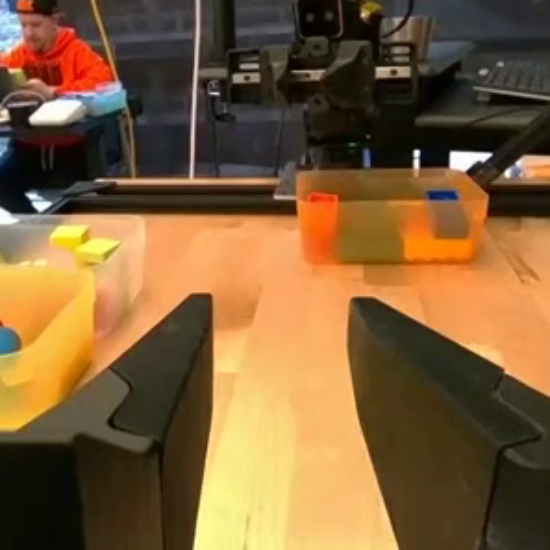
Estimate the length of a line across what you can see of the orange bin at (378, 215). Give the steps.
Real size ≈ 17.9 cm
Edges: (299, 215), (486, 215)
Apparent size = 486 - 299 = 187 px
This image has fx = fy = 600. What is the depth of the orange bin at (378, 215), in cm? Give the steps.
Depth = focal length · real size / apparent size = 600 · 17.9 / 187 = 57.4 cm
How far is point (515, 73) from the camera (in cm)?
114.0
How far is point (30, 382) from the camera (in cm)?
36.8
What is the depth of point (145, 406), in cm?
6.6
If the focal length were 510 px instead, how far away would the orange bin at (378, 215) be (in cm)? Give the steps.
Depth = focal length · real size / apparent size = 510 · 17.9 / 187 = 48.8 cm
